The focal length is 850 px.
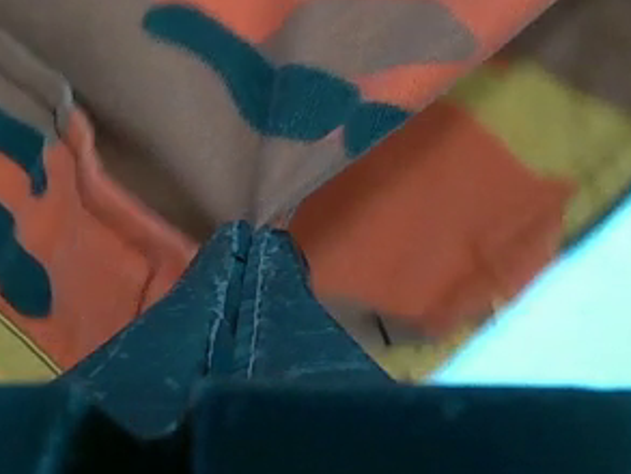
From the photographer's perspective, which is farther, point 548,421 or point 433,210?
point 433,210

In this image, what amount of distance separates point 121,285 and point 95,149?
4.1 centimetres

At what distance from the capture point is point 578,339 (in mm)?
274

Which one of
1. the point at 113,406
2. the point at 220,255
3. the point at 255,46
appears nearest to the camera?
the point at 113,406

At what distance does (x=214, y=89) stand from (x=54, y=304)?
3.13 inches

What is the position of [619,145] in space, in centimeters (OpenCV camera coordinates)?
(9.8, -3.0, 27.4)

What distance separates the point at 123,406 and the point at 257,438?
4.4 cm

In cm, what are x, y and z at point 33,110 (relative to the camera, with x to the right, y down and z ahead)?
(-8.6, -3.8, 25.1)

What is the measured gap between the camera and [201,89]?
240mm

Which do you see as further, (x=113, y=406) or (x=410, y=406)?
(x=113, y=406)

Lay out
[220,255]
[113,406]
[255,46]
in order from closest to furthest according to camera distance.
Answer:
[113,406]
[220,255]
[255,46]

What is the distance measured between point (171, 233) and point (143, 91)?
42 millimetres

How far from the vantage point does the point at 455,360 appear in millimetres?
269

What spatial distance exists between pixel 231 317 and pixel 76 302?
16.1cm

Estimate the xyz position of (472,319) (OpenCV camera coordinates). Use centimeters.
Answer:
(4.9, 2.5, 26.9)

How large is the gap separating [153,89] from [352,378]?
17.4 cm

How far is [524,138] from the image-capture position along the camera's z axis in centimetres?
26.8

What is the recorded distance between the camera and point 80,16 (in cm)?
24.4

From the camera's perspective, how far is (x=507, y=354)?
0.272 meters

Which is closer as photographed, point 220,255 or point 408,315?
point 220,255

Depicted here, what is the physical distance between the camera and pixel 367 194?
259 millimetres

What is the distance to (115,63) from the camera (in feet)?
0.795

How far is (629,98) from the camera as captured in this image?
272 mm
